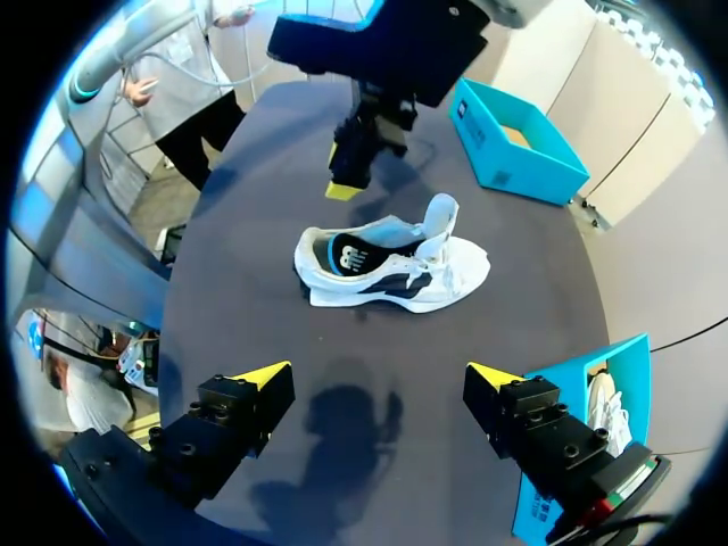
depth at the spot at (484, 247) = 42 centimetres
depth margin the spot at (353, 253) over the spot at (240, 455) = 26 centimetres
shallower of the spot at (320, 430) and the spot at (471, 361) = The spot at (320, 430)
